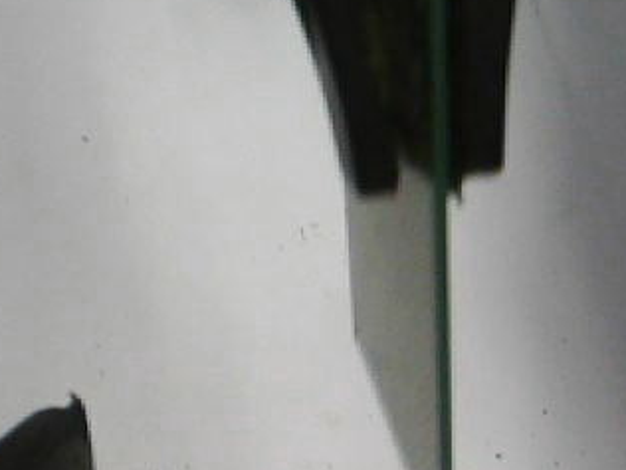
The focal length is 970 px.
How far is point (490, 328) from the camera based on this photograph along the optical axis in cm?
29.4

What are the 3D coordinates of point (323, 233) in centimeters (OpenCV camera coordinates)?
(0.4, -0.1, 31.0)

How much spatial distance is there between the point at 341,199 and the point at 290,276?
0.100ft

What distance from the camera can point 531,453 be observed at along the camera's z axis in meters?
0.281

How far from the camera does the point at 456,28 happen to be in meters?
0.114

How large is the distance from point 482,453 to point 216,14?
17.4 cm

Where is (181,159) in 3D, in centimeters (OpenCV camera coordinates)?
(-4.3, -2.5, 32.4)

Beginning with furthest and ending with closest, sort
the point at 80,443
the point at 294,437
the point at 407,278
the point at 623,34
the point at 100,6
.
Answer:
the point at 100,6 → the point at 623,34 → the point at 294,437 → the point at 407,278 → the point at 80,443

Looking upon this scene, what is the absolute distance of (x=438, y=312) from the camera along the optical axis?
114 mm

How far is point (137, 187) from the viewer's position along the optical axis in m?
0.323

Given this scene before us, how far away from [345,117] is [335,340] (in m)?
0.182

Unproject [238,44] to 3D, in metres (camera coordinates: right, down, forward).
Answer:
(-0.026, -0.066, 0.337)

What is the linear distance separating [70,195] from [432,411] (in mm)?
227

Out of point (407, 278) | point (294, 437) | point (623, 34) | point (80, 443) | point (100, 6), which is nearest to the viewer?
point (80, 443)

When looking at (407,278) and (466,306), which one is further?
(466,306)

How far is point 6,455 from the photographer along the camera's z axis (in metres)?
0.102

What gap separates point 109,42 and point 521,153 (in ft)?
0.484

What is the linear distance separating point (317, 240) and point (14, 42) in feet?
0.428

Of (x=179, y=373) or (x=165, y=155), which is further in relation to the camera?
(x=165, y=155)

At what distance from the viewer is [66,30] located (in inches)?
13.62

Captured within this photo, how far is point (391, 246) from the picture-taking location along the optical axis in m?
0.143

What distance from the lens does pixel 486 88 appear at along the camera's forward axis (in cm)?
11.8
